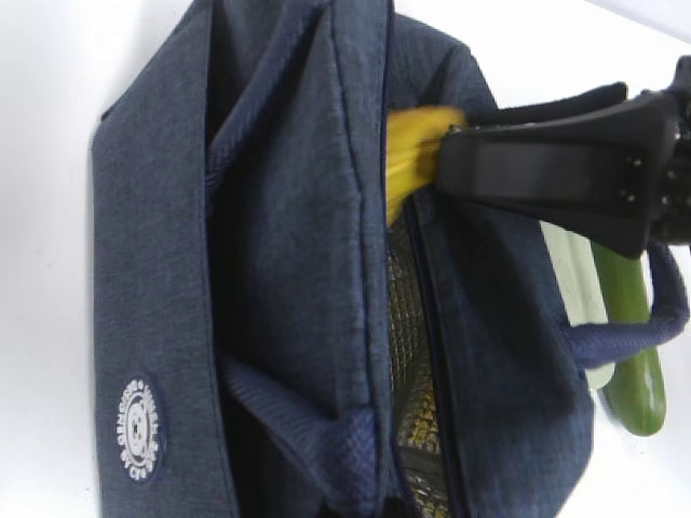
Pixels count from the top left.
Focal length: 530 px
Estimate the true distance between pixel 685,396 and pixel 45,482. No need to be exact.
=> roughly 532 millimeters
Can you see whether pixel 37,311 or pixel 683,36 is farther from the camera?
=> pixel 683,36
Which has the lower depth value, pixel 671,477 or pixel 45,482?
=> Pixel 45,482 is the nearer one.
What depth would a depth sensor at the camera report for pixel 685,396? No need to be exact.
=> About 510 millimeters from the camera.
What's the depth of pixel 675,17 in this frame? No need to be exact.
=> 606 millimeters or so.
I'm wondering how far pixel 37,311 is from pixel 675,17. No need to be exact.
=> approx 691 millimeters
